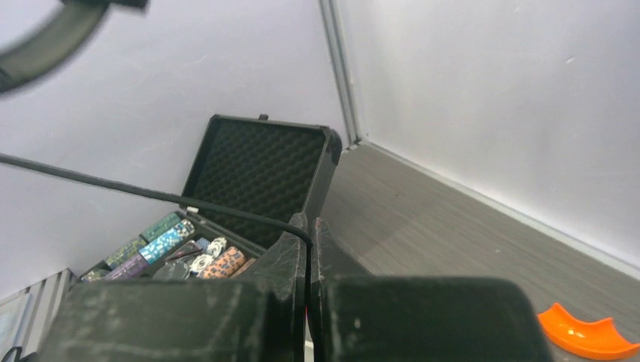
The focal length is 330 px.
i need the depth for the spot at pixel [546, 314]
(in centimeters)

36.1 cm.

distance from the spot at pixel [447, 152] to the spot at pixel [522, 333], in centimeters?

62.7 cm.

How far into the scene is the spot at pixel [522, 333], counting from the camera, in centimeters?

3.1 cm.

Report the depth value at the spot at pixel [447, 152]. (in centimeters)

61.1 cm.

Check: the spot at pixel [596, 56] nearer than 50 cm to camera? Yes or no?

Yes.

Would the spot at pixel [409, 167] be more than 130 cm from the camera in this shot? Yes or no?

No.

